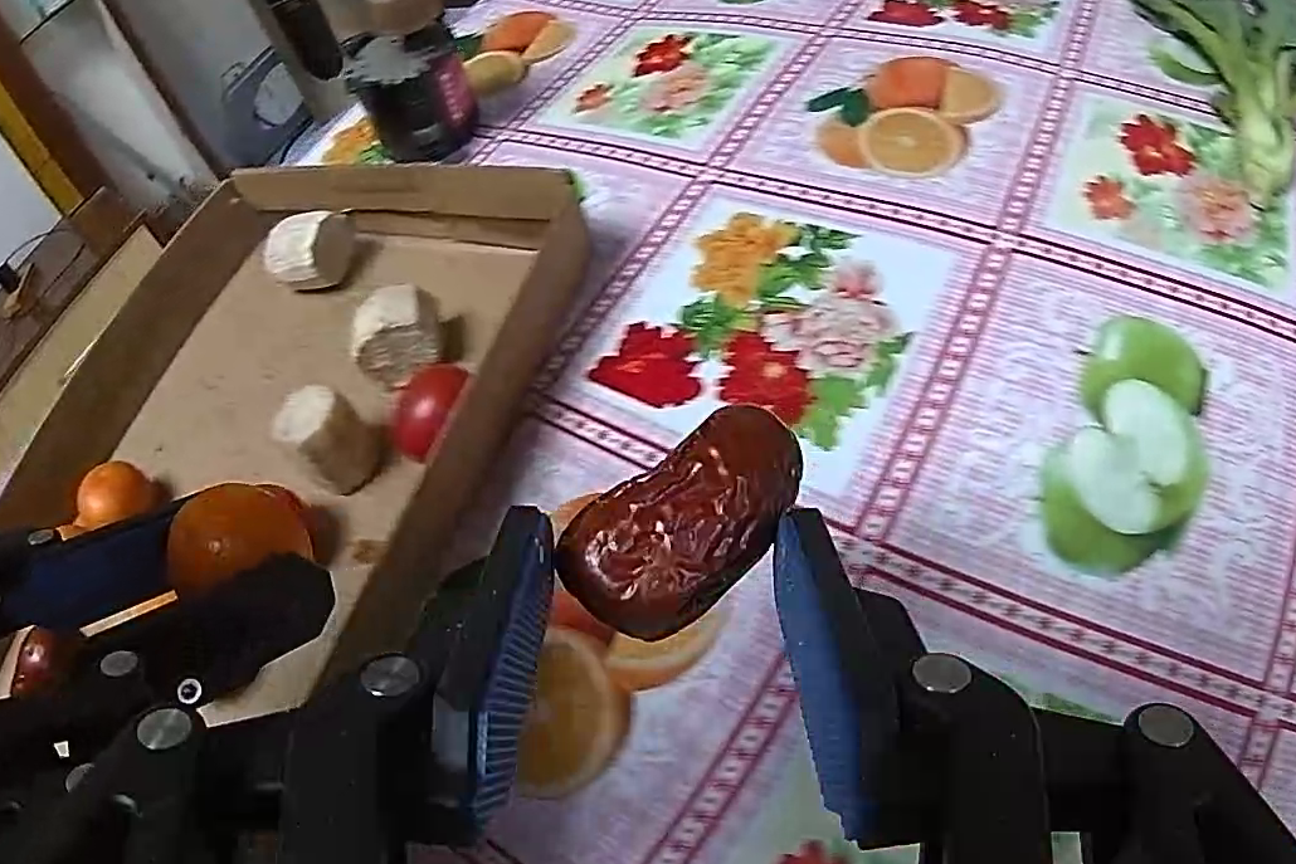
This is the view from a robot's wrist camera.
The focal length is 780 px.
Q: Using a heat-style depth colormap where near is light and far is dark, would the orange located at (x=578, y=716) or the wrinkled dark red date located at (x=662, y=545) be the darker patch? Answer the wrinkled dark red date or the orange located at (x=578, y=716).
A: the orange
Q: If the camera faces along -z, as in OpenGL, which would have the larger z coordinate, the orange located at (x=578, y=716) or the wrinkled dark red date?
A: the wrinkled dark red date
